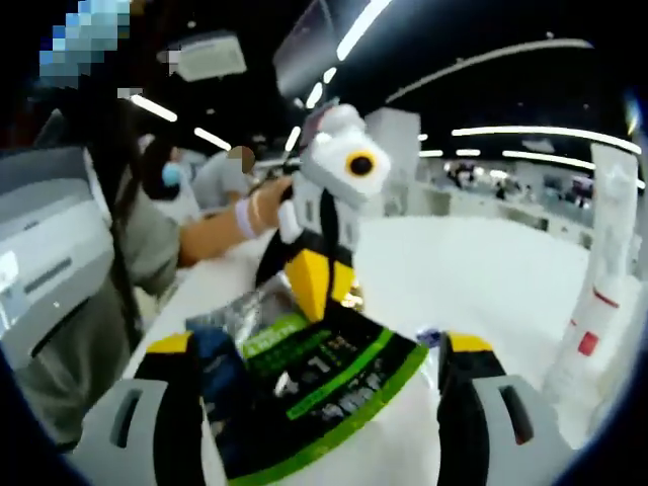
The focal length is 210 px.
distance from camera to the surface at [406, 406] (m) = 0.09
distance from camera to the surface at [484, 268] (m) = 0.27
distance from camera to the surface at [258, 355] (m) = 0.11
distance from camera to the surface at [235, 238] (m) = 0.29
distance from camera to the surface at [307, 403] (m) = 0.08
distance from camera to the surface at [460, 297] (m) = 0.20
